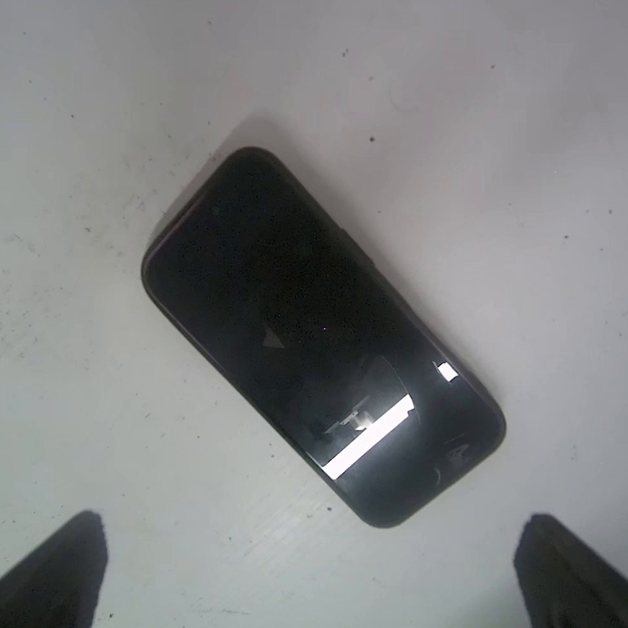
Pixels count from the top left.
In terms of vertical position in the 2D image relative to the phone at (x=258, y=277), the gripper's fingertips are further down.
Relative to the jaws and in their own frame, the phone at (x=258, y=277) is 1.7 cm left, 1.4 cm up and 9.3 cm forward.
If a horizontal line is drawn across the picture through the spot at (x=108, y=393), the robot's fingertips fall below it.
